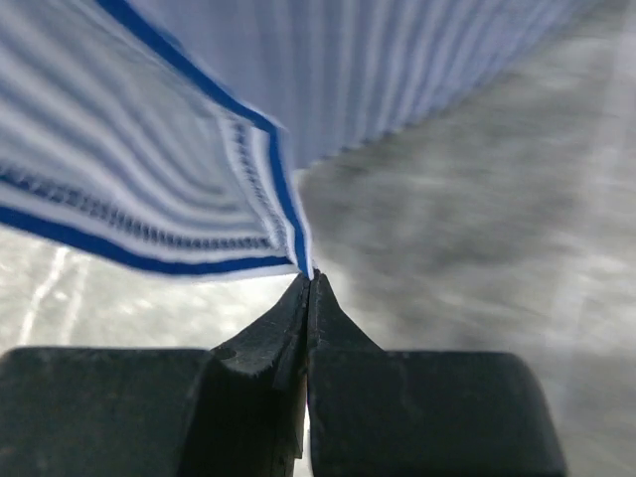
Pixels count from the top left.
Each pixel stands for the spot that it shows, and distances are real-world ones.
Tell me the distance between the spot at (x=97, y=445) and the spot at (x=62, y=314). Approximately 10.0 inches.
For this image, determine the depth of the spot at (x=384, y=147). Approximately 8.1 inches.
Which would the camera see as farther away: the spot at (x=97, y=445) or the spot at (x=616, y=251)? The spot at (x=616, y=251).
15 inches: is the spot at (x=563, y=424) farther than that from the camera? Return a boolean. False
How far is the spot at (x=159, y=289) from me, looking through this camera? Approximately 8.8 inches.
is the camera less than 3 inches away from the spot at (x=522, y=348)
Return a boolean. False
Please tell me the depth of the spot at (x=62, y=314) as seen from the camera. Approximately 9.2 inches.
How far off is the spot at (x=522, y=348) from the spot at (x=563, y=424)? Approximately 1.4 inches.
